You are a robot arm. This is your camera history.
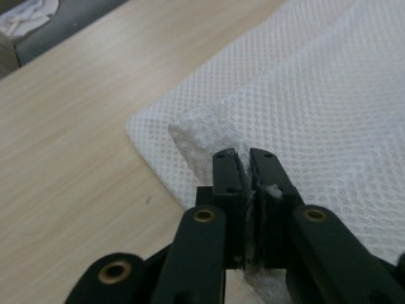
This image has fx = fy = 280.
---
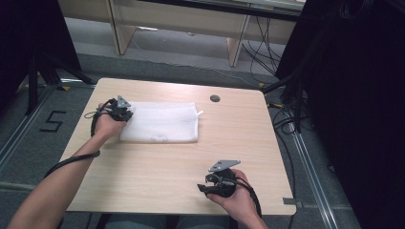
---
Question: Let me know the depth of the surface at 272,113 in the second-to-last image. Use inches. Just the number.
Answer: 6.6

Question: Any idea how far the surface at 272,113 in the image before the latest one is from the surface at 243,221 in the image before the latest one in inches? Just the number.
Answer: 4.0

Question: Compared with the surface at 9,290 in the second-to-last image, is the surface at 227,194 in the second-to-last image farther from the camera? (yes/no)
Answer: no

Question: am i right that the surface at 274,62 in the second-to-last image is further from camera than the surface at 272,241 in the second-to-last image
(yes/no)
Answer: yes

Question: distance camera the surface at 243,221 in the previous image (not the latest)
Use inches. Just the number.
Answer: 3.2

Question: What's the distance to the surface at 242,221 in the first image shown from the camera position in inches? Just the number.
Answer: 3.1

